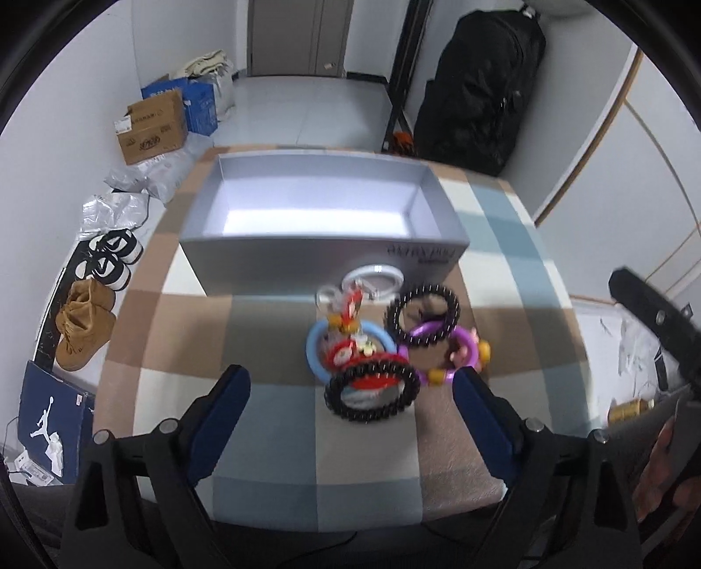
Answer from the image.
Given point column 517, row 392 and point column 387, row 468, the farther one from the lens is point column 517, row 392.
Point column 552, row 318 and point column 387, row 468 sit about twenty-one centimetres from each other.
The vector from point column 334, row 72 to point column 537, row 349 has a length of two hundred fifty-one centimetres.
Depth comparison of point column 552, row 318 and point column 334, row 72: the farther is point column 334, row 72.
Measured from the camera, point column 537, row 349 sits behind point column 336, row 528 by eight centimetres.
The depth of point column 443, row 489 is thirteen centimetres.
